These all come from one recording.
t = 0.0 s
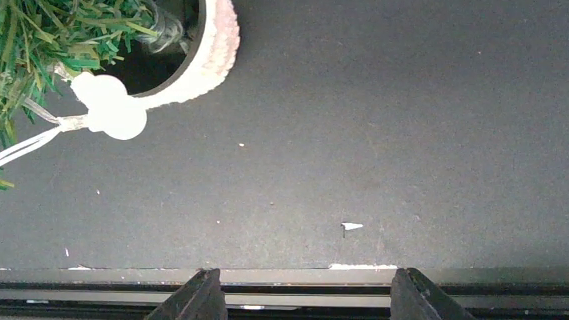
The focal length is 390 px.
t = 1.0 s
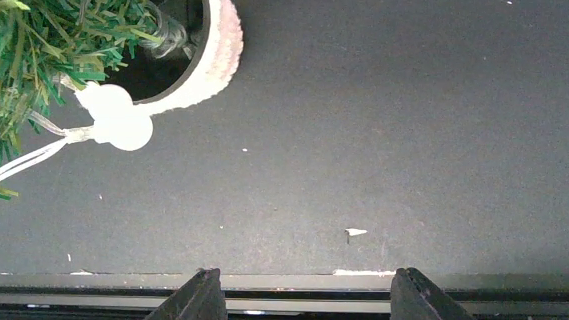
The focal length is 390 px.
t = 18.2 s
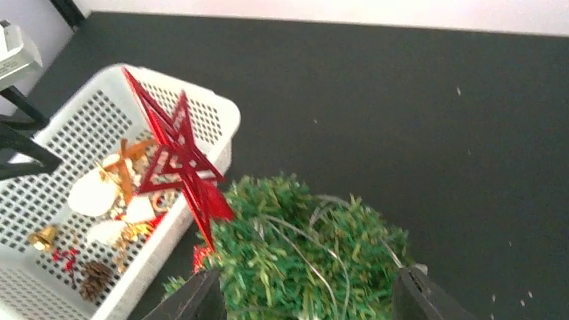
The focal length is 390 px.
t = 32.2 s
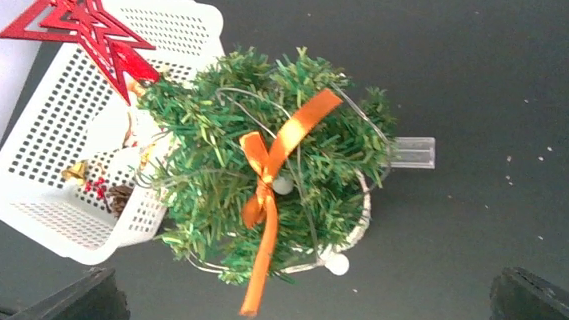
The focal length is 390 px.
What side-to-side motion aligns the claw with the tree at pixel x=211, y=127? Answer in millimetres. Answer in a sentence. The side-to-side move that centers the gripper on the tree at pixel x=211, y=127 is 53 millimetres left.
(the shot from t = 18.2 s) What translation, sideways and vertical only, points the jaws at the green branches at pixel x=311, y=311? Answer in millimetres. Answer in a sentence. For a straight-on approach to the green branches at pixel x=311, y=311, shift the end effector 4 millimetres right and 127 millimetres down.
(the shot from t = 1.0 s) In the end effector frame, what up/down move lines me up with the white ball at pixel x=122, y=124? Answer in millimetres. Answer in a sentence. According to the wrist camera, the white ball at pixel x=122, y=124 sits relative to the claw's center line at 23 millimetres up.
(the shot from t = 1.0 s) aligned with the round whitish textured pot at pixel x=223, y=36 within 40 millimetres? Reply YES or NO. NO
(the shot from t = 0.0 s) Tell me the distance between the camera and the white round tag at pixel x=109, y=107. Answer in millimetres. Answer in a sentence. Relative to the camera, the white round tag at pixel x=109, y=107 sits at a depth of 131 millimetres.
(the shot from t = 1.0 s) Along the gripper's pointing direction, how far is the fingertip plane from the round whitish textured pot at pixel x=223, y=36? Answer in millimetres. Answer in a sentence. Measured along the approach axis, the fingertips are short of the round whitish textured pot at pixel x=223, y=36 by 160 millimetres.
